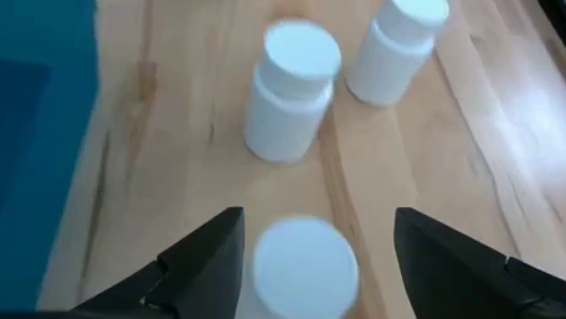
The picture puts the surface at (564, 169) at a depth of 26.9 centimeters.
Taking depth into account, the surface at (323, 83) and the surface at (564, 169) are 19.8 centimeters apart.
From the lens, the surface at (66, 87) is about 16.5 centimeters away.
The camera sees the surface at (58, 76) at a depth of 15.5 centimeters.
